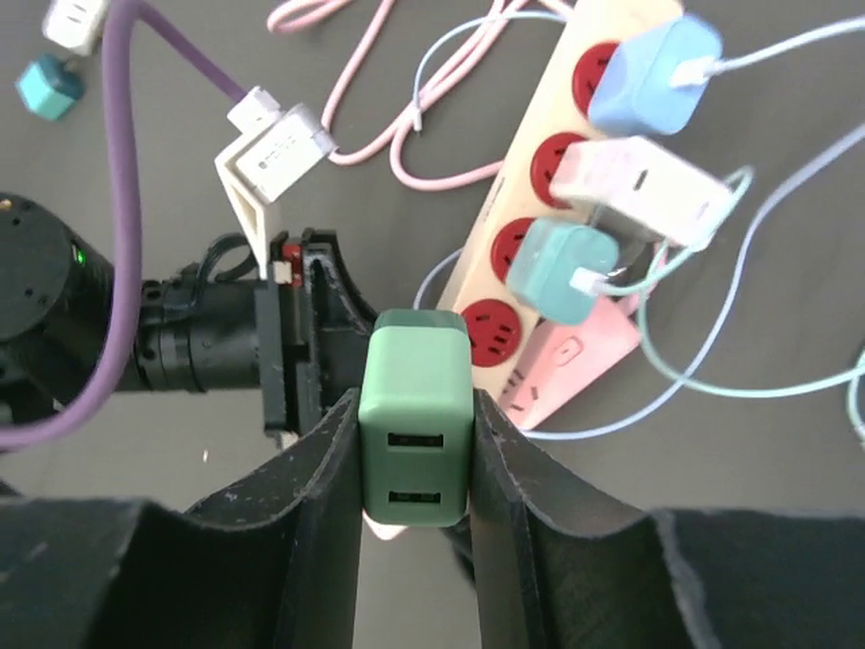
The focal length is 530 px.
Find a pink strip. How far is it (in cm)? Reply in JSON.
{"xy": [575, 364], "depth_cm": 30.3}
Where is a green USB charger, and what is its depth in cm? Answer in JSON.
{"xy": [416, 373], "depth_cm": 12.4}
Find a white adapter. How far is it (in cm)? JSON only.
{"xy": [635, 183], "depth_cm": 19.9}
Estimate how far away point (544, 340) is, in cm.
30.8
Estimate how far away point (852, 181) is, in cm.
28.9
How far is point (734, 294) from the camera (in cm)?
30.3
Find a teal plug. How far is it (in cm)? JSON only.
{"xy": [568, 268], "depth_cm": 22.3}
